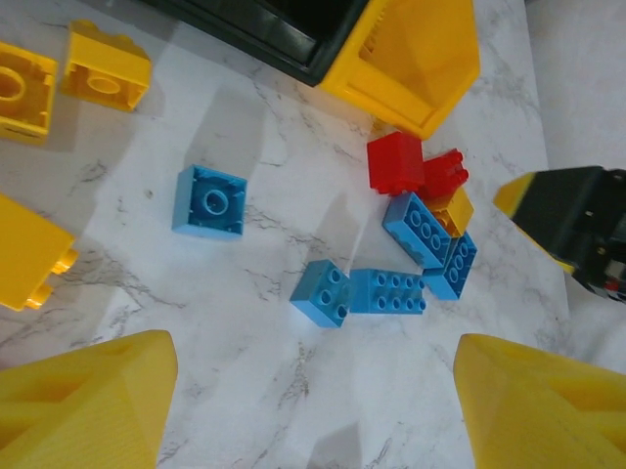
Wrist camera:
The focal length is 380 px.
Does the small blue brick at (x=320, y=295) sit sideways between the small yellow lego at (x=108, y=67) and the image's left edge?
no
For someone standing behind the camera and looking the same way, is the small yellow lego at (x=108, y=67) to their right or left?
left
